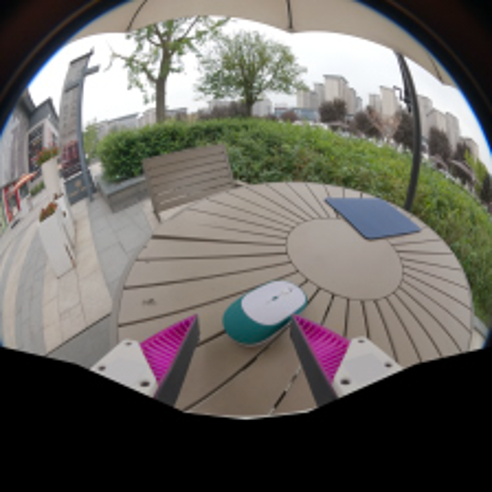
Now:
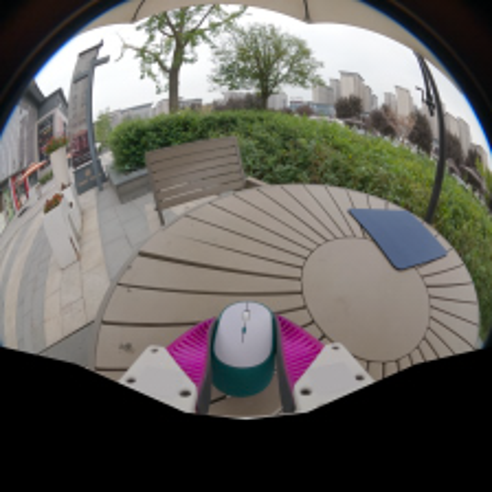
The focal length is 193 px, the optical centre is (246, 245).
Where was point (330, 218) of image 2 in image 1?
[308, 205]
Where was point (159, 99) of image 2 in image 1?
[145, 110]
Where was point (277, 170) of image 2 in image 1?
[263, 175]
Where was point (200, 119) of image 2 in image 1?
[187, 128]
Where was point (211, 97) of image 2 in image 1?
[196, 106]
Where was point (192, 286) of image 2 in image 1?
[200, 254]
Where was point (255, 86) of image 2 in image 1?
[240, 94]
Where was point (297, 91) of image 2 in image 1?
[281, 97]
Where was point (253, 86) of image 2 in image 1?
[238, 94]
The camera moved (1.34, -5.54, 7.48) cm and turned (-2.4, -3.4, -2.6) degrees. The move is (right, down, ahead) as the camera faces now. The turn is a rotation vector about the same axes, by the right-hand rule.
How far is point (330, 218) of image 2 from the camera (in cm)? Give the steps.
Match in image 1: (308, 205)
Lens distortion: too large to triangulate
Depth by eye ≈ 37.5 cm
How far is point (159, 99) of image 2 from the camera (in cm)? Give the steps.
Match in image 1: (145, 110)
Lens distortion: too large to triangulate
Depth by eye ≈ 355.4 cm
